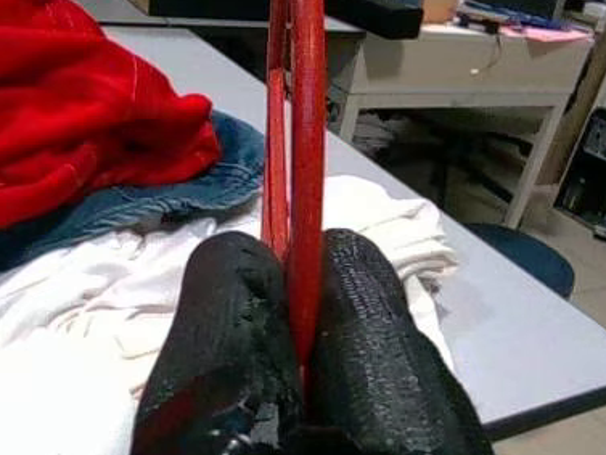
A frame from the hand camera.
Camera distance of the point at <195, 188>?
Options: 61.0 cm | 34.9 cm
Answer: 34.9 cm
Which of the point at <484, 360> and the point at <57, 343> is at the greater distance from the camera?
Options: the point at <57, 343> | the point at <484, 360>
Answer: the point at <484, 360>
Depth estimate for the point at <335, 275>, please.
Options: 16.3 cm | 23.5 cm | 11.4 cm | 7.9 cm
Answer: 7.9 cm
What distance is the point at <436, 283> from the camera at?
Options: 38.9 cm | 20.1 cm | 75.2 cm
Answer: 38.9 cm
